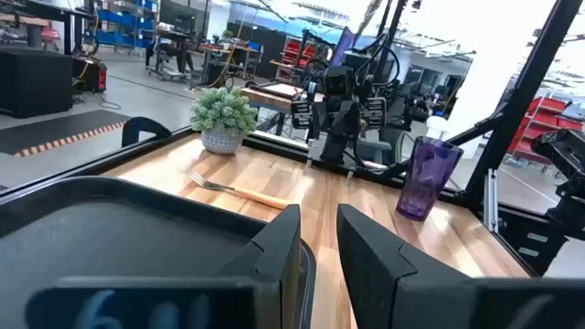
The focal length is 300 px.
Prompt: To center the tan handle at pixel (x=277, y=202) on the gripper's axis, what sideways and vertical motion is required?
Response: Left: 0.041 metres, then down: 0.174 metres.

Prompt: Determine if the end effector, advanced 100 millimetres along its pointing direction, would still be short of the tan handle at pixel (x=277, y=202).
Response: Yes.

